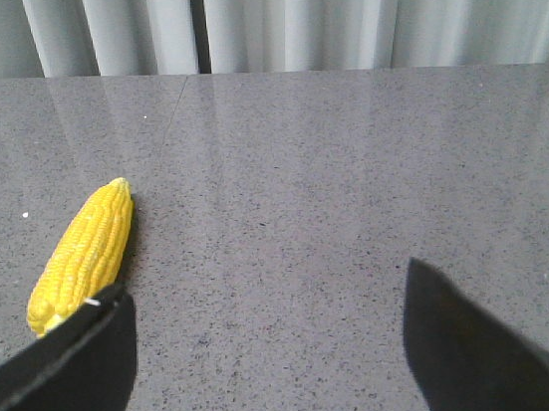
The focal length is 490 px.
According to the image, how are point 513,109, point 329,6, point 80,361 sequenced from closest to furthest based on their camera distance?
point 80,361 < point 513,109 < point 329,6

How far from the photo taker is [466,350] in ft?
0.289

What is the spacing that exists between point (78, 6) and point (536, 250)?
26.40 inches

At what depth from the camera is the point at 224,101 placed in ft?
2.172

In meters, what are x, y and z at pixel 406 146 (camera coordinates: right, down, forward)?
(0.149, -0.067, 0.558)

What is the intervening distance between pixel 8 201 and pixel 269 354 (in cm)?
31.8

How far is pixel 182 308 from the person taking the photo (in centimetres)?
38.0

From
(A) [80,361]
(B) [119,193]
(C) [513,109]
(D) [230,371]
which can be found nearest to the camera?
(A) [80,361]

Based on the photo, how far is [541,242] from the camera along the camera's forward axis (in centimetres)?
43.0

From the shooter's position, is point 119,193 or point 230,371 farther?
point 119,193

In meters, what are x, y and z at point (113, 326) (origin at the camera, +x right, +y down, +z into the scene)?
(-0.032, 0.024, 0.100)

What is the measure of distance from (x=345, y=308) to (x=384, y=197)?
14.7 cm

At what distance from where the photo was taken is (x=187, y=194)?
49.6 centimetres

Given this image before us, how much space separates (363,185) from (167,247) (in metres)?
0.204

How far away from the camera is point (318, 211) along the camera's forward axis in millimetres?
469

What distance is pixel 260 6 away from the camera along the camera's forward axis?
695mm

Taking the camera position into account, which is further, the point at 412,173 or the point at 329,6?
the point at 329,6

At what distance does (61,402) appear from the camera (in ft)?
0.260

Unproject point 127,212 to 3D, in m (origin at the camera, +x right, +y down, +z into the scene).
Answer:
(-0.129, 0.006, 0.429)

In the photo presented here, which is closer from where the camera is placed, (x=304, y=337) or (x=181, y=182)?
(x=304, y=337)

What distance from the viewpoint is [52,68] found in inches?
29.06

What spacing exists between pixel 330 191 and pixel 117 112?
12.69 inches

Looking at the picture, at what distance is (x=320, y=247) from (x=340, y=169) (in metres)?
0.124
